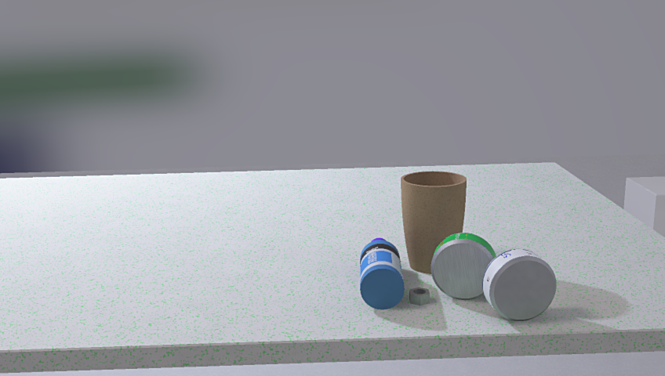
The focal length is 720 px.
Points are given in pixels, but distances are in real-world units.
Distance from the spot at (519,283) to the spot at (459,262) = 9.2cm
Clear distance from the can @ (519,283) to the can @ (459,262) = 2.6cm
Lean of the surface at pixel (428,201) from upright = 2 degrees
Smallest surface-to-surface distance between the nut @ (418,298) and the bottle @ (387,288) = 1.1cm
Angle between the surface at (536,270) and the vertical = 0 degrees
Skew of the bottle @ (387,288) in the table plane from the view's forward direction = 3 degrees
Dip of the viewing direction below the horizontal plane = 15 degrees
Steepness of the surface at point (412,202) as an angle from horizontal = 88 degrees
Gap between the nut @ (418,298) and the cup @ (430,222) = 8.1cm
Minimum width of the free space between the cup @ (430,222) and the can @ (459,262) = 4.6cm
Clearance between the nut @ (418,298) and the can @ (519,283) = 7.5cm
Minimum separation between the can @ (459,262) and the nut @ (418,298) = 1.2cm
